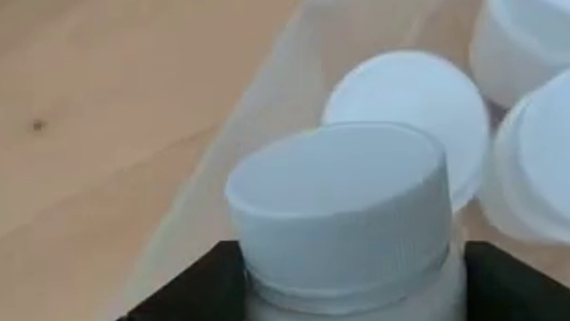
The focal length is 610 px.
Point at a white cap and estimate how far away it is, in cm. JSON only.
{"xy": [337, 195], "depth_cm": 9.3}
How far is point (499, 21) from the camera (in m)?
0.146
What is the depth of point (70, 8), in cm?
23.5
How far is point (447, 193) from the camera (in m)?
0.095
